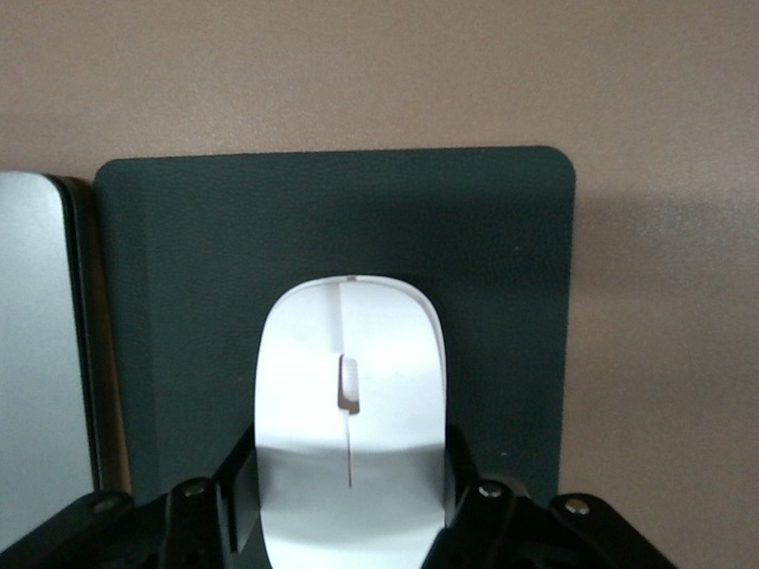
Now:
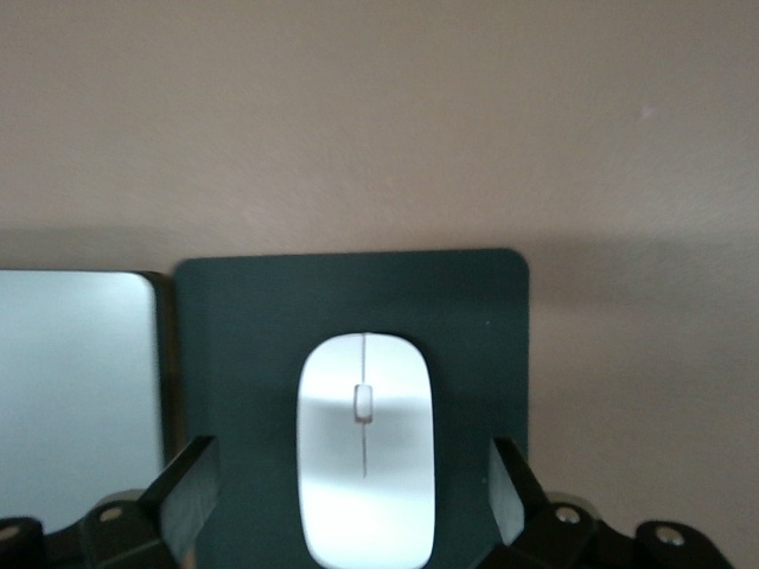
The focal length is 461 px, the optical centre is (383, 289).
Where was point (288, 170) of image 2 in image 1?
[248, 36]
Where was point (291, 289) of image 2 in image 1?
[253, 204]
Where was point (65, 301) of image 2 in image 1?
out of view
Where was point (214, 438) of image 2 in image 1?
on the gripper
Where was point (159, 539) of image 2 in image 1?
on the gripper
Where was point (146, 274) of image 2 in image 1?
[59, 179]
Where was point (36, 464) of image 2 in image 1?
out of view
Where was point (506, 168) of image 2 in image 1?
[551, 36]
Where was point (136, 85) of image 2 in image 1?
out of view
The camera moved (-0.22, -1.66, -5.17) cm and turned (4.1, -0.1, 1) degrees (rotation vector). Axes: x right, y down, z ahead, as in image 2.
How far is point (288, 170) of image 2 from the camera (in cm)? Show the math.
In image 1: (248, 36)
Lens distortion: small
Corrected for the turn = (248, 36) rotated by (-4.1, 0.1, -1) degrees = (250, 80)
Shift in y = 80 - 170 = -90 px
Pixels from centre = 80 - 289 = -209 px
Depth = (focal length * move down - pixels from centre * move ahead) / shift = (461 * (-1.66) - (-209) * (-5.17)) / (-90) = (-765.26 - 1080.53) / (-90) = -1845.79 / (-90) = 20.5 cm
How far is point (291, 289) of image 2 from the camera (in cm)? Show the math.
In image 1: (253, 204)
Lens distortion: small
Corrected for the turn = (253, 204) rotated by (-4.1, 0.1, -1) degrees = (254, 240)
Shift in y = 240 - 289 = -49 px
Pixels from centre = 240 - 289 = -49 px
Depth = (focal length * move down - pixels from centre * move ahead) / shift = (461 * (-1.66) - (-49) * (-5.17)) / (-49) = (-765.26 - 253.33) / (-49) = -1018.59 / (-49) = 20.8 cm
